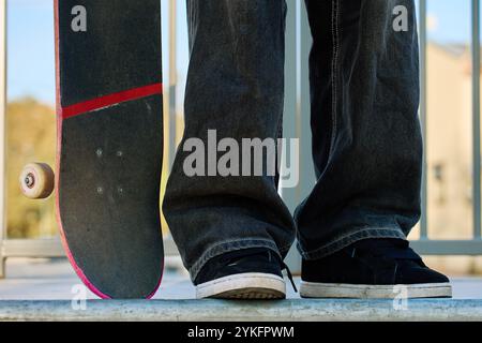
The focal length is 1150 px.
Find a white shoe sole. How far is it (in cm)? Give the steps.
Pixel: (375, 291)
Edges: (300, 291), (451, 291)
Apparent span = 451 - 300 = 151 px
Actual span ≈ 27.7 cm
Depth = focal length · actual span / apparent span = 1150 · 27.7 / 151 = 211.0 cm
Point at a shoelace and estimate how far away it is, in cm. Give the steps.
Pixel: (289, 276)
Edges: (283, 262), (297, 292)
Apparent span = √((297 - 283)² + (292 - 262)²) = 33 px
Actual span ≈ 6.0 cm
Depth = focal length · actual span / apparent span = 1150 · 6.0 / 33 = 209.1 cm
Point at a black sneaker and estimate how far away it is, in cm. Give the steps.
Pixel: (373, 273)
Edges: (302, 272), (448, 279)
Apparent span = √((448 - 302)² + (279 - 272)²) = 146 px
Actual span ≈ 27.0 cm
Depth = focal length · actual span / apparent span = 1150 · 27.0 / 146 = 212.7 cm
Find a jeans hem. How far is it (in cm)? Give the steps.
Pixel: (349, 241)
Edges: (301, 254), (398, 228)
Apparent span = √((398 - 301)² + (254 - 228)²) = 100 px
Actual span ≈ 19.3 cm
Depth = focal length · actual span / apparent span = 1150 · 19.3 / 100 = 221.9 cm
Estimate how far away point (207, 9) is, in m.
2.06
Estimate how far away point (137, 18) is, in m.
2.38
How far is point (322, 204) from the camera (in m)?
2.23
